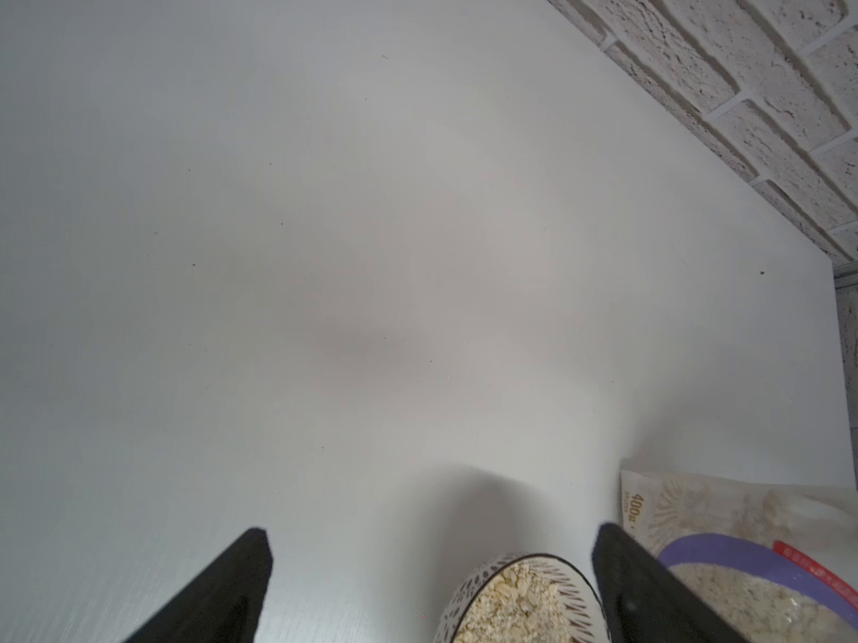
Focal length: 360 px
Operator: Need the vertical delta between the gripper's pointing axis and the pouch at (766,548) in tool coordinates. (in m) Roughly is fine. Answer in JSON. Positive means up.
Robot: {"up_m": -0.12}
Operator: is the pouch at (766,548) on the gripper's right side
Answer in JSON.
Robot: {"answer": true}
Operator: What's the along-axis gap between the gripper tips and the pouch at (766,548)? (in m) Roughly is fine. Answer in JSON.
Robot: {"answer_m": 0.08}
